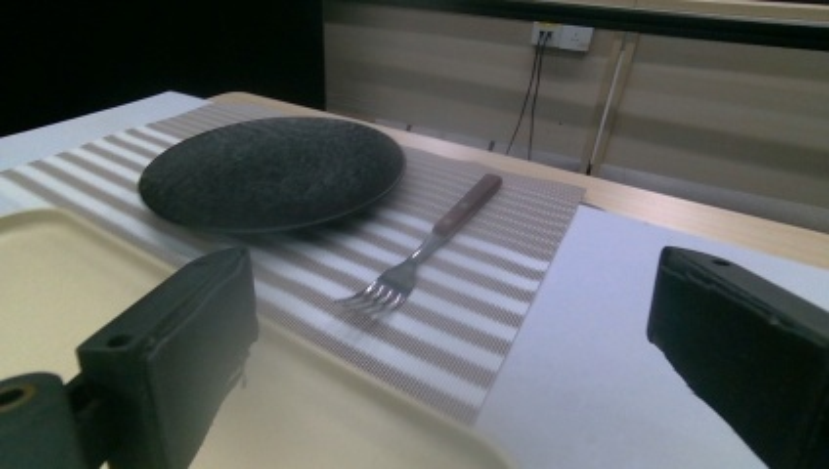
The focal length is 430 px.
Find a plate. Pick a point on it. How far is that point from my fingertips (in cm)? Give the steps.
Where the fingertips would meet: at (447, 258), depth ≈ 11.2 cm
Plate: at (278, 172), depth ≈ 36.7 cm
Forward = object depth - fingertip depth = 36.7 - 11.2 = 25.5 cm
Right of the fingertips ≈ -12.6 cm
Down from the fingertips ≈ -5.9 cm
Total distance = √(forward² + right² + down²) = √(25.5² + (-12.6)² + (-5.9)²) = 29.0 cm
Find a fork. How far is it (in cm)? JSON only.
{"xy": [388, 292], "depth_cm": 25.5}
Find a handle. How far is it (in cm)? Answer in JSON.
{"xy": [487, 186], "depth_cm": 34.8}
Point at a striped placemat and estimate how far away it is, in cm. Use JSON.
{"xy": [433, 348], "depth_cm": 22.1}
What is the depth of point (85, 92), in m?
0.738
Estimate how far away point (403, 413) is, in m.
0.183
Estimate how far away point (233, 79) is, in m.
1.023
